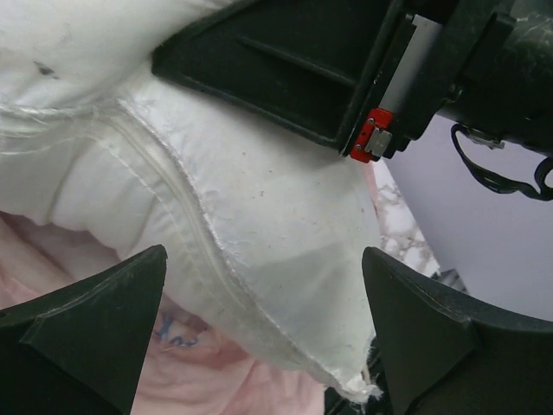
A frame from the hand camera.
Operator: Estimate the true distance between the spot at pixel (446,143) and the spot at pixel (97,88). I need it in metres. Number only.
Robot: 0.653
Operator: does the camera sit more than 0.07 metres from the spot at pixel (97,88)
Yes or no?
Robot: Yes
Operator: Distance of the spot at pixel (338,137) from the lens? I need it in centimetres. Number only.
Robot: 12.3
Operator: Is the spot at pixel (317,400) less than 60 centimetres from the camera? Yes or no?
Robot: Yes
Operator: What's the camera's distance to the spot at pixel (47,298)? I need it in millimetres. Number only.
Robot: 89
